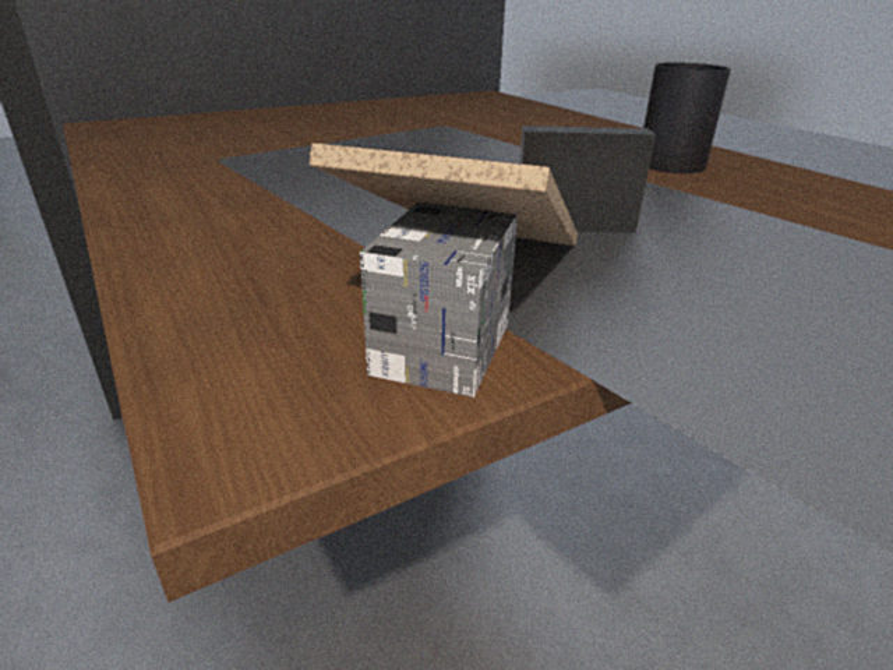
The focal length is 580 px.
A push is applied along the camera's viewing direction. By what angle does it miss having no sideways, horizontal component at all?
59 degrees
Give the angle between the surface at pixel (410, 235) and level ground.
0 degrees
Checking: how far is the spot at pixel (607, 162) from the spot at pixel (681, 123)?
21.4 centimetres
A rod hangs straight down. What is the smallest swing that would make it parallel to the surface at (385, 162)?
26 degrees
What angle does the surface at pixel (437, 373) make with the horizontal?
90 degrees
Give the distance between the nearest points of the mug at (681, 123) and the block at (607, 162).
18.0 centimetres
